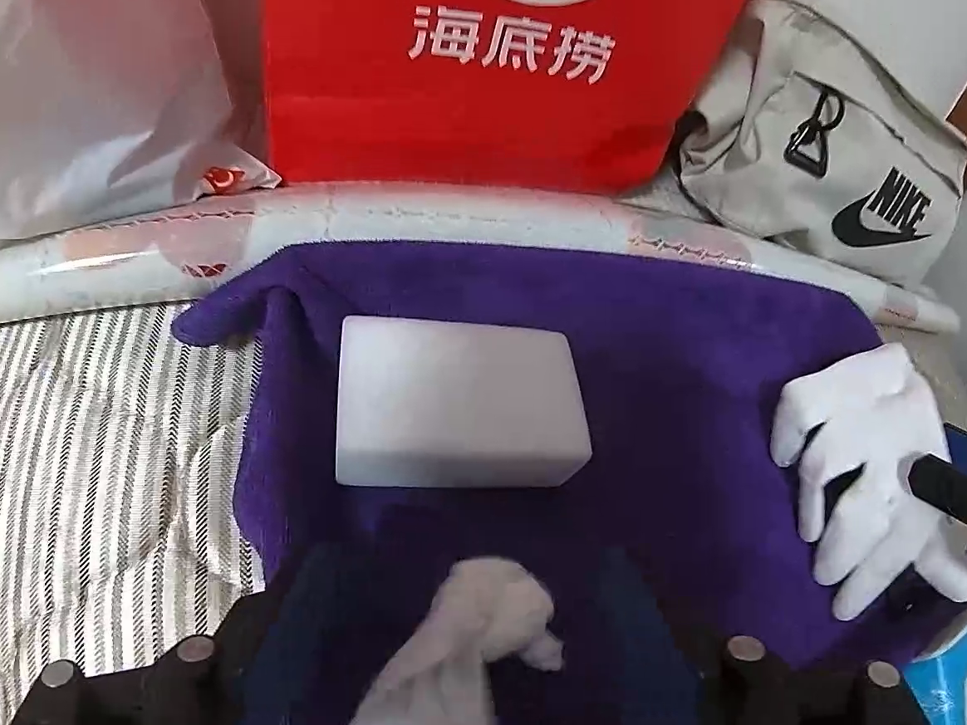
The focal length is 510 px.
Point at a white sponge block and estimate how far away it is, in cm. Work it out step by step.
Pixel: (458, 412)
Edge pixels: (337, 401), (583, 408)
Span in the image = √((583 - 337)² + (408 - 401)²) = 246 px
Real span ≈ 8.0 cm
Distance from the camera = focal length × real span / span in the image = 510 × 8.0 / 246 = 16.6 cm
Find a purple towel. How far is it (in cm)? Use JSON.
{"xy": [686, 370], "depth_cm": 22.9}
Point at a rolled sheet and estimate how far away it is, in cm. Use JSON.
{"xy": [63, 254], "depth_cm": 15.3}
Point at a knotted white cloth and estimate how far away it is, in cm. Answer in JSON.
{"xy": [462, 678], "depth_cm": 12.3}
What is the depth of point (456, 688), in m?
0.12
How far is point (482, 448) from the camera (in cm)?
15.4
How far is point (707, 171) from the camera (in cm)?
28.6
